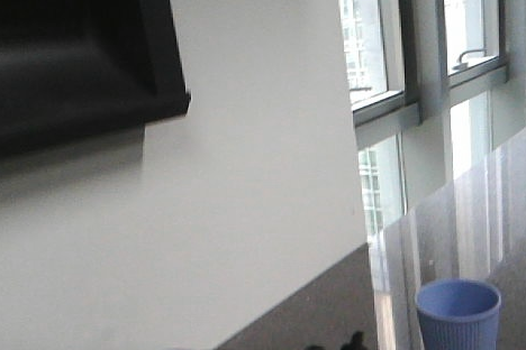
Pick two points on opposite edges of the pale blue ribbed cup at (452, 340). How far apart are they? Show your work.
Physical span ≈ 6.8 cm
Edges: (423, 340), (496, 340)
Apparent span = 496 − 423 = 73 px
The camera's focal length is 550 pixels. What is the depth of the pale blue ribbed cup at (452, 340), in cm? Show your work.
Depth = focal length × physical span ÷ apparent span = 550 × 6.8 ÷ 73 = 51.2 cm
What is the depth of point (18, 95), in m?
0.41
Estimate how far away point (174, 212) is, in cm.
57.3
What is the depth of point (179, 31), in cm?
57.3
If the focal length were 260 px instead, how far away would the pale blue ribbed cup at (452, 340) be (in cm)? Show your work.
Depth = focal length × physical span ÷ apparent span = 260 × 6.8 ÷ 73 = 24.2 cm
